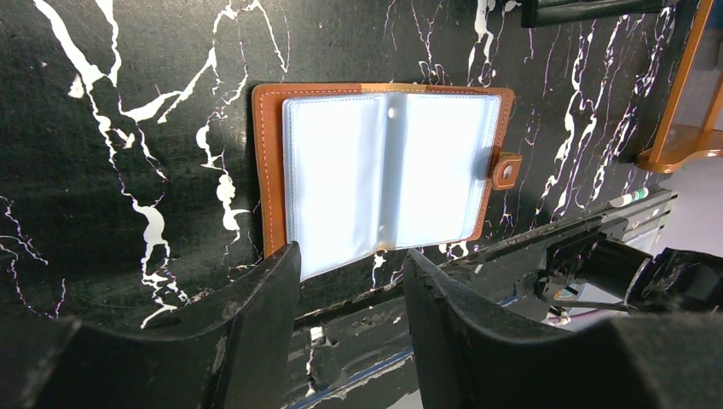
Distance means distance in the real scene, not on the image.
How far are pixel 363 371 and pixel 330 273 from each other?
0.108 metres

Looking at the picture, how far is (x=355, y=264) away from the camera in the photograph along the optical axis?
238mm

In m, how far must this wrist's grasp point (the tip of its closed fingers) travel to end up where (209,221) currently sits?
0.070

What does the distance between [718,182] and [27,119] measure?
0.807m

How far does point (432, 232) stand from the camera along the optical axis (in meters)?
0.237

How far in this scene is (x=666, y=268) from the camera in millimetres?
384

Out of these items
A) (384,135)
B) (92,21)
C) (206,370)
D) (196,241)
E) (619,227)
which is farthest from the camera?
(619,227)

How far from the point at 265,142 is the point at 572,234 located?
0.400 metres

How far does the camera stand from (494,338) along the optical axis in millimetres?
53

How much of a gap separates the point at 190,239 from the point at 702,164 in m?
0.749

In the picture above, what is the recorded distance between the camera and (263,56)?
0.159 m

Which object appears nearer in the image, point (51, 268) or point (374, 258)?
point (51, 268)

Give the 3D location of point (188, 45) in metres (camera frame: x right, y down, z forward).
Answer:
(-0.064, -0.063, 0.141)

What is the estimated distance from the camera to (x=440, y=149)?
8.49 inches

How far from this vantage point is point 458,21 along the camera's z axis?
0.214 meters

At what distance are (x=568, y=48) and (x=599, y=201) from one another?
0.756ft

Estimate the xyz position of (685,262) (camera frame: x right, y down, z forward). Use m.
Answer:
(0.341, 0.056, 0.375)

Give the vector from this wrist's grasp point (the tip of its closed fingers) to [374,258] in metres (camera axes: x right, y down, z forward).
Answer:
(0.016, 0.016, 0.097)

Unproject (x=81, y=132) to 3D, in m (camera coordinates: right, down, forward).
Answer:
(-0.099, -0.027, 0.132)

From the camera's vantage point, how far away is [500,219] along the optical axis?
0.322m

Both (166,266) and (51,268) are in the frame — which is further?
(166,266)

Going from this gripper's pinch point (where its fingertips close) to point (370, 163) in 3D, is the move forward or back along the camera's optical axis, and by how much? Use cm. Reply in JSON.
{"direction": "forward", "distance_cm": 5.1}

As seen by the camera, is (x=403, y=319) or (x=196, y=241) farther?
(x=403, y=319)

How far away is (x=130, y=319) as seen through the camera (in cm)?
16.6

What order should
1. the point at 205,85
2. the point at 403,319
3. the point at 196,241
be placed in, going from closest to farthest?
the point at 205,85 → the point at 196,241 → the point at 403,319

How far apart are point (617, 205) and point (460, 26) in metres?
0.403

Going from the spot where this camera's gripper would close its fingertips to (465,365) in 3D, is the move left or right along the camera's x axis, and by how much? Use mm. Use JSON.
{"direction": "right", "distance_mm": 22}
